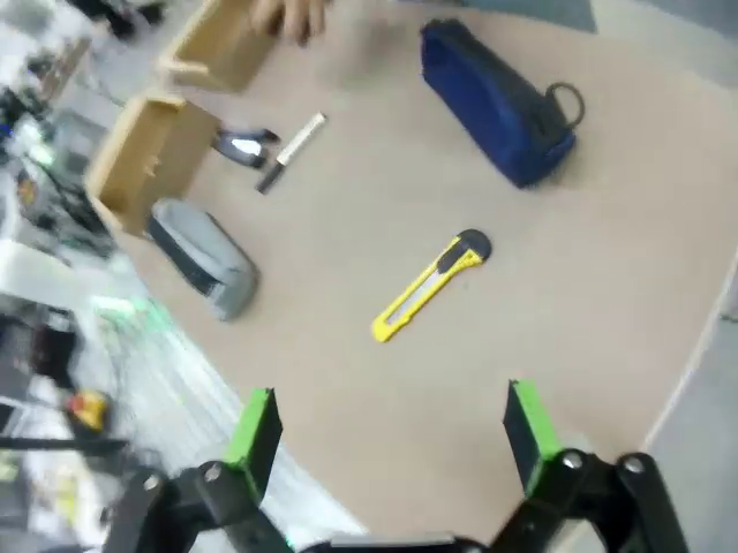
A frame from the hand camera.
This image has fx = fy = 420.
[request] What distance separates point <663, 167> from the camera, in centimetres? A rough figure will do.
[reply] 32
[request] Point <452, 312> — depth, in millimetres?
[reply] 396
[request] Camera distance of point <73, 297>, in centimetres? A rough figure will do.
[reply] 77
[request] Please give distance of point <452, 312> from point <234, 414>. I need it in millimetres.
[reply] 466
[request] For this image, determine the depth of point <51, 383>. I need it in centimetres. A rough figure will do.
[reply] 90
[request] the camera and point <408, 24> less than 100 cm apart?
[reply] yes
